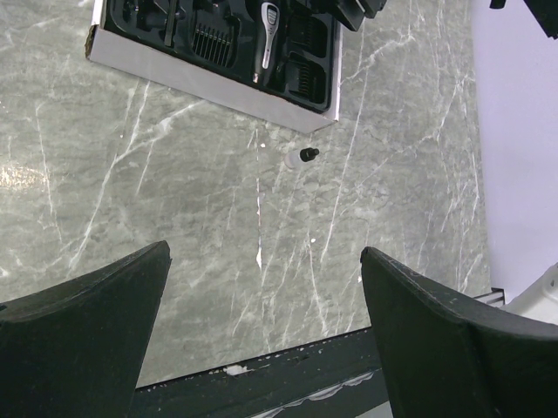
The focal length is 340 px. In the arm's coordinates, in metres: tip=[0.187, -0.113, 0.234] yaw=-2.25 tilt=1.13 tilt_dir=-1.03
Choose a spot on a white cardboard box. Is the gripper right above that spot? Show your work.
White cardboard box: pixel (107, 48)
Where the gripper would land: (135, 252)
Offset right in the image: about -0.044 m
Offset up in the image: about 0.180 m
Image right, in the arm's axes = (cos(yaw), sin(yaw)) = (cos(-2.25), sin(-2.25)) = (-0.628, -0.778)
Image up, in the arm's axes = (-sin(yaw), cos(yaw)) = (0.778, -0.628)
Move = offset right * image right + offset up * image up = -0.044 * (-0.628, -0.778) + 0.180 * (0.778, -0.628) = (0.168, -0.079) m
Target = tip + move = (0.187, -0.113) + (0.168, -0.079) = (0.355, -0.192) m
Length of the move = sqrt(0.168^2 + (-0.079)^2) = 0.186 m
Lined up (within 0.02 m)? 0.186 >= 0.02, so no
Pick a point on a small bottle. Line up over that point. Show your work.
Small bottle: pixel (295, 158)
Where the gripper would land: (135, 252)
Offset right in the image: about 0.179 m
Offset up in the image: about 0.122 m
Image right, in the arm's axes = (cos(yaw), sin(yaw)) = (cos(-2.25), sin(-2.25)) = (-0.628, -0.778)
Image up, in the arm's axes = (-sin(yaw), cos(yaw)) = (0.778, -0.628)
Move = offset right * image right + offset up * image up = 0.179 * (-0.628, -0.778) + 0.122 * (0.778, -0.628) = (-0.017, -0.216) m
Target = tip + move = (0.187, -0.113) + (-0.017, -0.216) = (0.170, -0.329) m
Length of the move = sqrt((-0.017)^2 + (-0.216)^2) = 0.217 m
Already lined up (within 0.02 m)? 0.217 >= 0.02, so no
